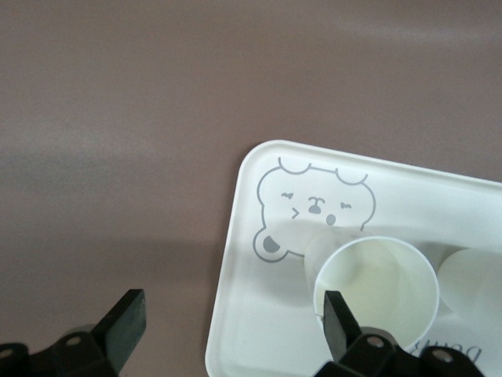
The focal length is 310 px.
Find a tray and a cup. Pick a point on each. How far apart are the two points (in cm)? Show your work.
Tray: at (296, 188), depth ≈ 26.0 cm
Cup: at (469, 279), depth ≈ 23.0 cm
Offset in the image plane ≈ 14.5 cm
Depth offset = 26.0 − 23.0 = 3.0 cm
Distance = √(offset in the image plane² + depth offset²) = √(14.5² + 3.0²) = 14.8 cm
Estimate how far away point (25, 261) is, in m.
0.261
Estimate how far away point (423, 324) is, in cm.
18.7
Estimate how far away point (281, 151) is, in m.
0.257
